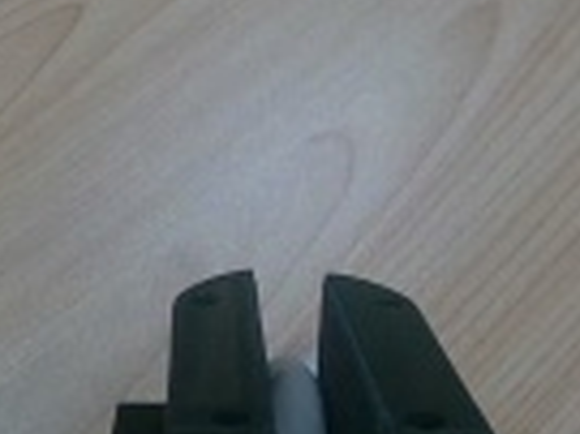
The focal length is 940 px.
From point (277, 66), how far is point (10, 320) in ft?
0.258

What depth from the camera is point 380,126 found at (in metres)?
0.198

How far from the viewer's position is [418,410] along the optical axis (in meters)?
0.079

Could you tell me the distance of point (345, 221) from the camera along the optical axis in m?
0.186

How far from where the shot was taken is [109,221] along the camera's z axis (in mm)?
180

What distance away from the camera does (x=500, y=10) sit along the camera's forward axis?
21.6cm

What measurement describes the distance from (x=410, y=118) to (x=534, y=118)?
2.6cm

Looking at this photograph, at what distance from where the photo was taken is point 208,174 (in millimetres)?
188

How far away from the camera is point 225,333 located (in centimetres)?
9.3

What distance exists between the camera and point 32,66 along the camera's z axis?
0.197 metres

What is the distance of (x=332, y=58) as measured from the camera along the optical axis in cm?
20.5

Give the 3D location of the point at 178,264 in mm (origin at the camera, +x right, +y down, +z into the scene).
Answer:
(-22, 9, 177)

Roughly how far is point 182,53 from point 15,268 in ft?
0.198

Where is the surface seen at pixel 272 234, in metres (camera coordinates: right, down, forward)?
(-0.004, 0.003, 0.182)

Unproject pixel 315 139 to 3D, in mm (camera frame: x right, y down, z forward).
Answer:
(5, -16, 194)

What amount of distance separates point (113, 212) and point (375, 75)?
0.064 m

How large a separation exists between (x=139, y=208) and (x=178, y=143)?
17 millimetres
